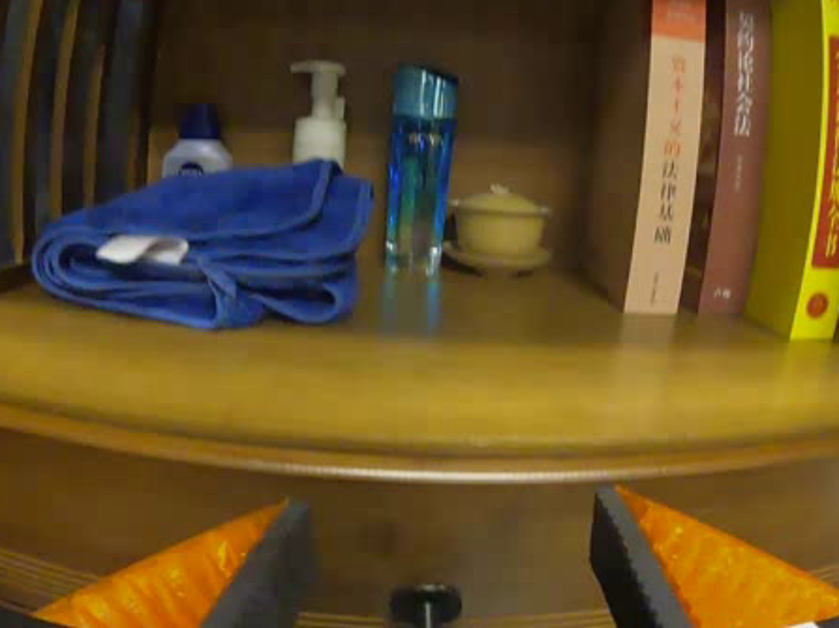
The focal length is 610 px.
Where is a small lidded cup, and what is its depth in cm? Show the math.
Location: (498, 225)
Endpoints: (449, 229), (543, 229)
Apparent span = 543 − 449 = 94 px
True span ≈ 7.5 cm
Depth = focal length × true span / apparent span = 610 × 7.5 / 94 = 48.7 cm
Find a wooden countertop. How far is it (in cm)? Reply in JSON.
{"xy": [447, 377], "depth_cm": 26.6}
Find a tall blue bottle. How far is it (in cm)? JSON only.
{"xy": [421, 169], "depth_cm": 49.1}
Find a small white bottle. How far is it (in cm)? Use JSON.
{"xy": [194, 145], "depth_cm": 48.4}
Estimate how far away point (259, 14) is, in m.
0.503
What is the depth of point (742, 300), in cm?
40.8
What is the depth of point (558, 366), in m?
0.288
